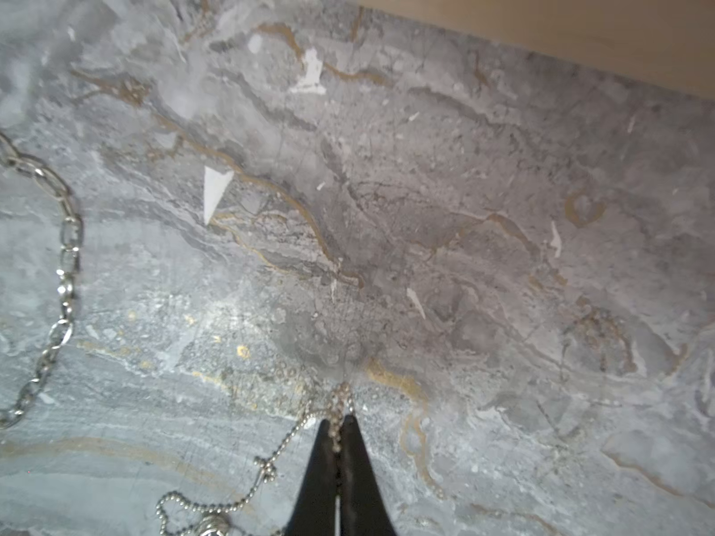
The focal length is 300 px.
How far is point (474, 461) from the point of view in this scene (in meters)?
0.137

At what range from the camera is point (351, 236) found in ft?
0.365

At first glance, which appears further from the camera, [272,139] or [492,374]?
[492,374]

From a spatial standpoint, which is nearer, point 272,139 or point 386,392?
point 272,139

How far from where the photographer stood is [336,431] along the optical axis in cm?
8.4

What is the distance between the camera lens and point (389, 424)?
5.14 inches

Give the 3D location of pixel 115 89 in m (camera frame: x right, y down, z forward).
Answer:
(-0.082, -0.056, 0.095)

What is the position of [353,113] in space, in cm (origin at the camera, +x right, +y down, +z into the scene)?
(-0.2, -4.9, 10.2)

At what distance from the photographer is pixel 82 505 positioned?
13.2cm

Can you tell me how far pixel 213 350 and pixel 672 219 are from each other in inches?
7.08

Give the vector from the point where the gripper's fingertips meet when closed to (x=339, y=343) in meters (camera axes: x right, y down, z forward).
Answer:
(-0.002, -0.021, 0.025)

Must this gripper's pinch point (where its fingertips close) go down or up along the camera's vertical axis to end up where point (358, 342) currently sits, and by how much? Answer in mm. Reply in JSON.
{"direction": "up", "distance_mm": 21}

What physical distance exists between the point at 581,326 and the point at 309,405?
0.114 m

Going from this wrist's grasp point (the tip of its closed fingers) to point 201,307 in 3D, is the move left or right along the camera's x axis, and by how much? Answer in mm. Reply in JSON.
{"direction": "left", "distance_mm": 56}

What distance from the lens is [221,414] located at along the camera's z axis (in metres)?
0.125

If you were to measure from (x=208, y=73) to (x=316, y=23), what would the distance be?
3.9 centimetres

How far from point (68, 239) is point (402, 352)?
0.440 ft

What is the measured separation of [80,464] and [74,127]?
0.134m

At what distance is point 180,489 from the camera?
0.133 metres

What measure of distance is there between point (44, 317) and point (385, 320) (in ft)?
0.444

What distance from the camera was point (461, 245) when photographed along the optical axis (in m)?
0.114

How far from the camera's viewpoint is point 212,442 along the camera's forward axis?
12.8 centimetres

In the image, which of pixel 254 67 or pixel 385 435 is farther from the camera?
pixel 385 435

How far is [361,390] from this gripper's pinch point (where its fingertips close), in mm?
31

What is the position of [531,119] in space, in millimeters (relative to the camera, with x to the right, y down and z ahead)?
(59, -48, 105)
